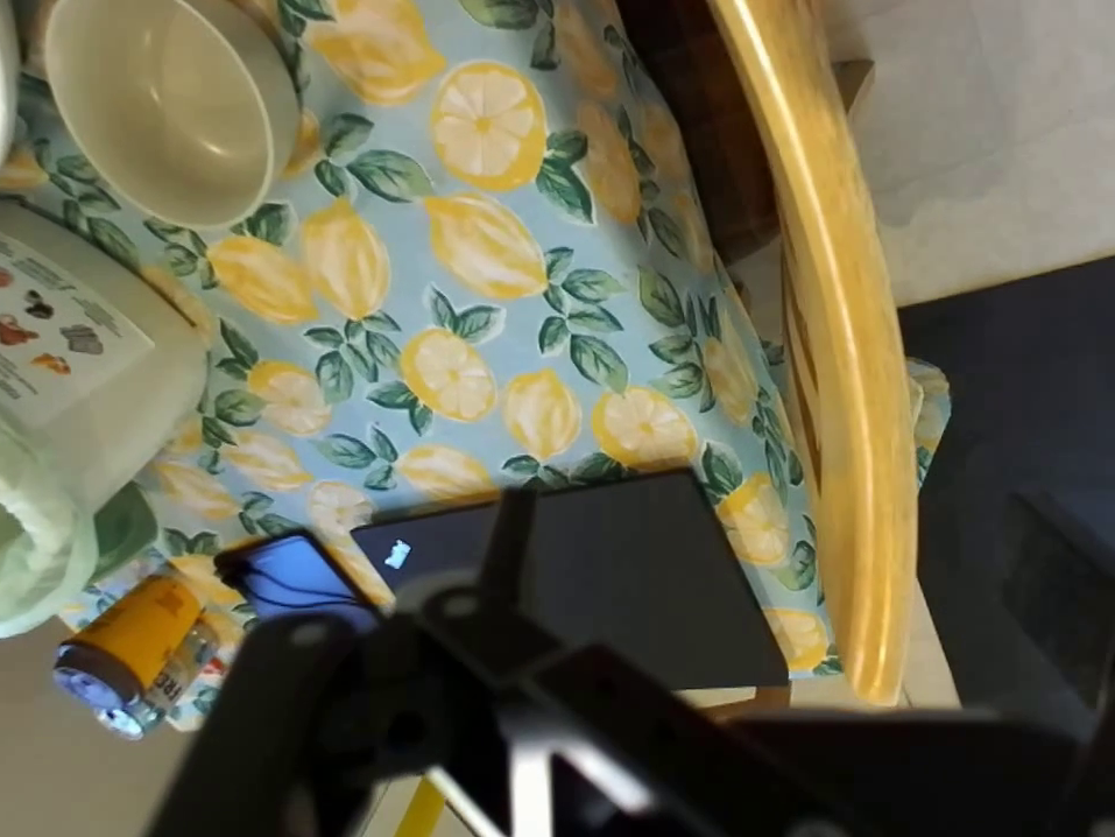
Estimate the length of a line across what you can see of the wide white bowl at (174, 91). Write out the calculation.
Physical size ≈ 14.7 cm
Edge pixels: (62, 114), (298, 114)
Size in the image = 298 - 62 = 236 px
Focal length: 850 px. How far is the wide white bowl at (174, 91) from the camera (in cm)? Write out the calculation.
Depth = focal length · physical size / size in the image = 850 · 14.7 / 236 = 52.9 cm
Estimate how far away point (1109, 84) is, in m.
1.08
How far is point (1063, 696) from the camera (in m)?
1.70
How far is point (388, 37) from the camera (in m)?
0.50
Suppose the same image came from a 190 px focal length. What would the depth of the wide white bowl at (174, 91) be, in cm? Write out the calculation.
Depth = focal length · physical size / size in the image = 190 · 14.7 / 236 = 11.8 cm
